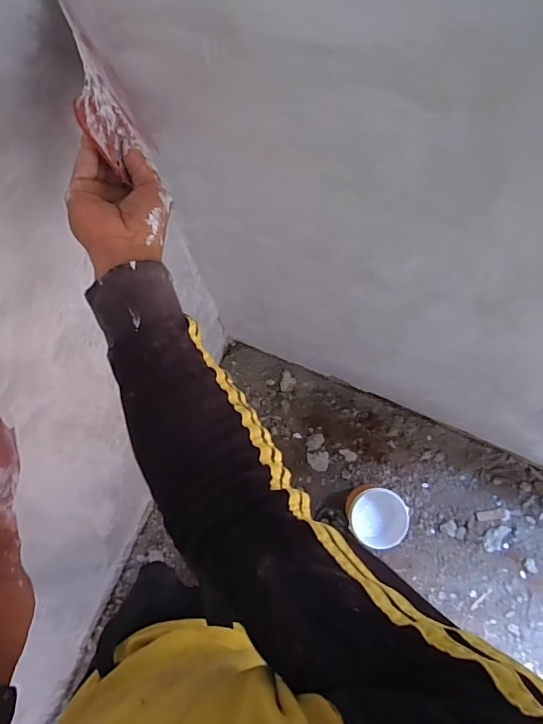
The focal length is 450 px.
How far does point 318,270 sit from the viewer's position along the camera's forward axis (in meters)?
0.72

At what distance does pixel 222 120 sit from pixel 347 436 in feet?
3.44

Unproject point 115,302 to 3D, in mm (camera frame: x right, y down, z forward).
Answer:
(-130, -49, 377)

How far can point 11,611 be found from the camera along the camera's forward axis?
0.37m

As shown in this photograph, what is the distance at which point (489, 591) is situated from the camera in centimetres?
125.1

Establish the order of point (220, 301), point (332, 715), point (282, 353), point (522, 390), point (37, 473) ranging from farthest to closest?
point (282, 353) → point (220, 301) → point (522, 390) → point (37, 473) → point (332, 715)

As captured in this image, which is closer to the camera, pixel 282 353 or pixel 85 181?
pixel 85 181

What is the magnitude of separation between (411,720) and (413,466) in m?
1.23

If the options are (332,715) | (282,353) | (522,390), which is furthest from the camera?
(282,353)

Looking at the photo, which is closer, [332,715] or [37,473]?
[332,715]

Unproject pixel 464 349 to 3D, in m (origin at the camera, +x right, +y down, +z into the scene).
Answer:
(0.323, -0.021, 0.755)

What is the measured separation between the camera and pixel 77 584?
1.02 meters

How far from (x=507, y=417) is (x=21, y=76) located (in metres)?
1.00

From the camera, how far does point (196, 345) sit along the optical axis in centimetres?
38.2

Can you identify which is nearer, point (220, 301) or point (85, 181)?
point (85, 181)

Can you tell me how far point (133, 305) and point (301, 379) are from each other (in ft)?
3.47

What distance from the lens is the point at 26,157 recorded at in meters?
0.43

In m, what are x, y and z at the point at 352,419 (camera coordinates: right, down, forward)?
(0.250, 0.178, 1.387)

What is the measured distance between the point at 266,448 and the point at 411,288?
0.39 meters

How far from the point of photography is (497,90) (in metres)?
0.32

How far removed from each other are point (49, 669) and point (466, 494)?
45.14 inches

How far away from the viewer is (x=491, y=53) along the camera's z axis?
30.6 centimetres

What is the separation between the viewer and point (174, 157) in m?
0.60
